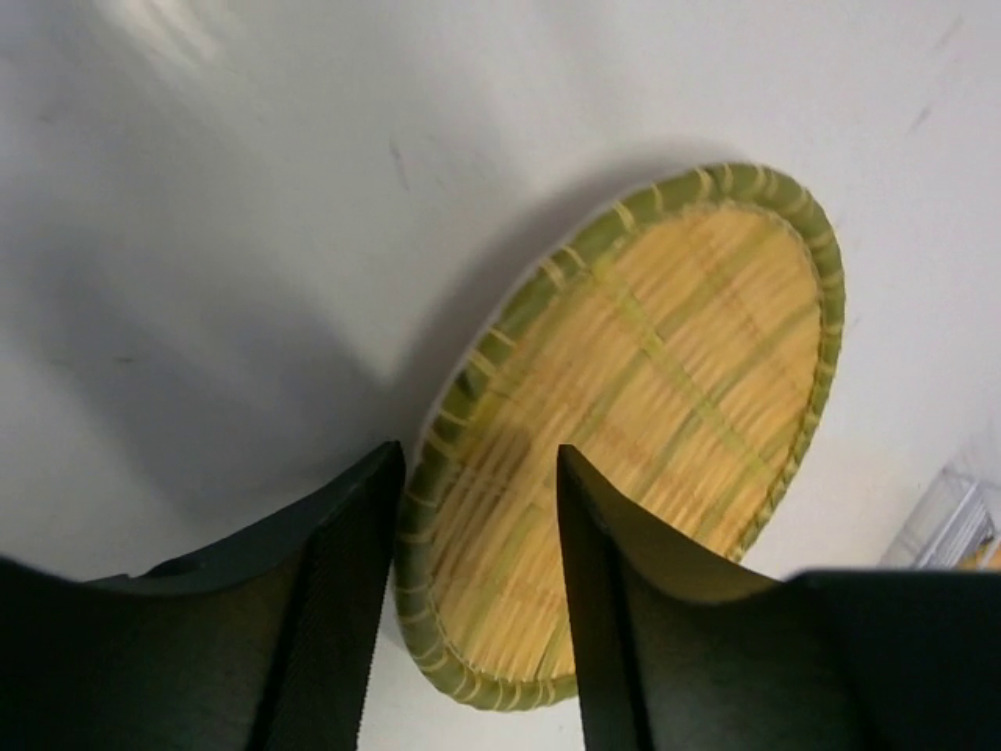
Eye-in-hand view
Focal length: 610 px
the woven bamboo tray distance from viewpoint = 173 mm
